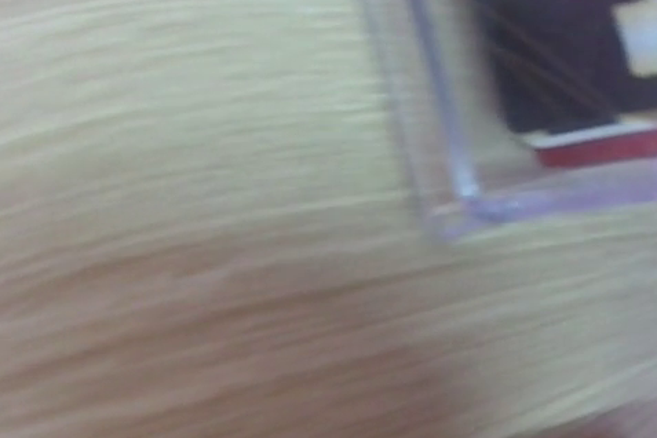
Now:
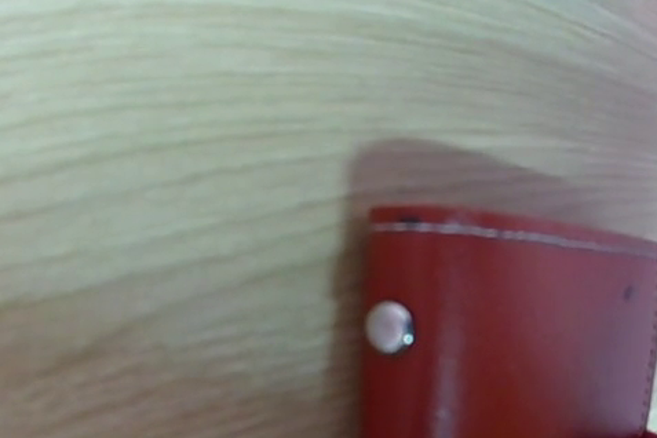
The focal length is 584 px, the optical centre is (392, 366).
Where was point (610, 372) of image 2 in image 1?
out of view
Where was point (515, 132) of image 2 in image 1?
[602, 377]
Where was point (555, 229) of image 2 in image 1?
out of view
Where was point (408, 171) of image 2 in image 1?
out of view
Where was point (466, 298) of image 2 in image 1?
out of view
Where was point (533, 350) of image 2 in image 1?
out of view
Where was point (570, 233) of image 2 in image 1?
out of view
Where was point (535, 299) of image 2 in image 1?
out of view
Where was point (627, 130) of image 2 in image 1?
out of view
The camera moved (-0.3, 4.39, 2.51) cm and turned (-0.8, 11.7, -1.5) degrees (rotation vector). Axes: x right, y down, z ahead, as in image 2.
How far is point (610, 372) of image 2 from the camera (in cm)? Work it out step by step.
Match in image 1: out of view, so can't triangulate
Estimated depth: about 10.5 cm
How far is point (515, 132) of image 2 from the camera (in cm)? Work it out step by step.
Match in image 1: (602, 377)
Lens distortion: too large to triangulate
Estimated depth: about 9.8 cm
